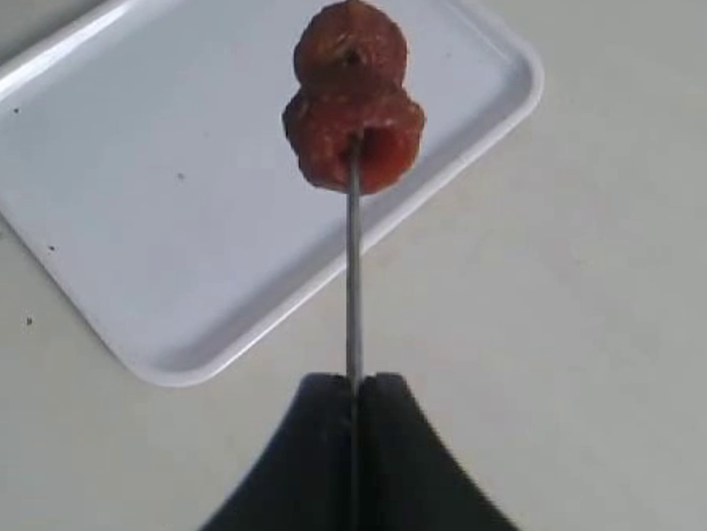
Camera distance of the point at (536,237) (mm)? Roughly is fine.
384

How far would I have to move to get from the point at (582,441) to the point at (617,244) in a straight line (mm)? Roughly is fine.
98

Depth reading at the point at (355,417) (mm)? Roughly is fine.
104

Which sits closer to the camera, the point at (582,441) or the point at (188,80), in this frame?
point at (582,441)

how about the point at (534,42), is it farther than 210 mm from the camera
yes

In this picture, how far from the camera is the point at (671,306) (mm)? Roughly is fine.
375

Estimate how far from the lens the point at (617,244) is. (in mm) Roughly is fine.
385

